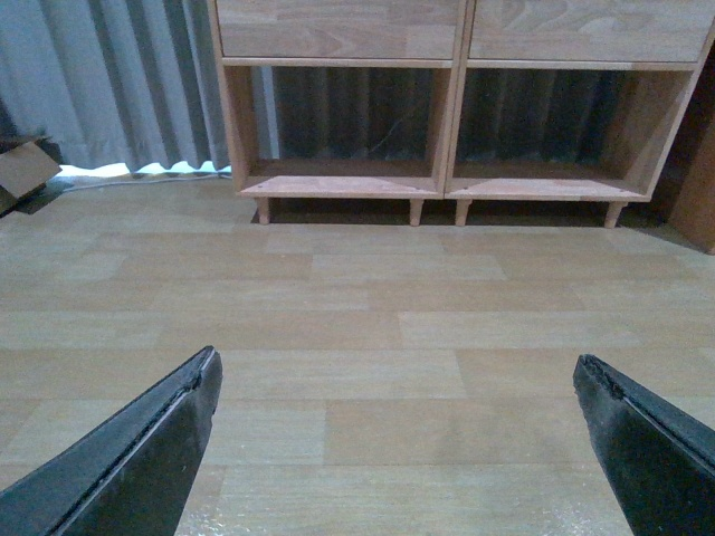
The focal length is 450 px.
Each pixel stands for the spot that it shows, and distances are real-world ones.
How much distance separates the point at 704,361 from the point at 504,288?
40.3cm

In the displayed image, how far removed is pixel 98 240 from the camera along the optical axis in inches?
48.40

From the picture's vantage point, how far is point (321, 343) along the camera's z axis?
887 millimetres

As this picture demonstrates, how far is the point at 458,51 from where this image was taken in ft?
3.440

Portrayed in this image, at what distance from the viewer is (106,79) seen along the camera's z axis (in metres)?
1.370

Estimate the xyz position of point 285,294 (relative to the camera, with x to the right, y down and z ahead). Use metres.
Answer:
(-0.164, 0.046, 1.025)

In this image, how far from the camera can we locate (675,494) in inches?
2.92

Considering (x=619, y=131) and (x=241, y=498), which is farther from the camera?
(x=619, y=131)

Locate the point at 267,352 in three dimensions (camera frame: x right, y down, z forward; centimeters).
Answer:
(-17.3, 15.1, 86.3)

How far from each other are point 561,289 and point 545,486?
538mm

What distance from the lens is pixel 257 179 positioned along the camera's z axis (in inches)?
54.48

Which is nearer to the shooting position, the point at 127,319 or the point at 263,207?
the point at 127,319

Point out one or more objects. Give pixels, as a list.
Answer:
- cardboard box (22, 173)

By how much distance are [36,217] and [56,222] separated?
0.087m

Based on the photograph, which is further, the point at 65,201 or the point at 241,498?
the point at 65,201

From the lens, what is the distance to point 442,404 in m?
0.762

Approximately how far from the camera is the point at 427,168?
4.842 ft

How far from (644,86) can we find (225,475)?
144.3 cm
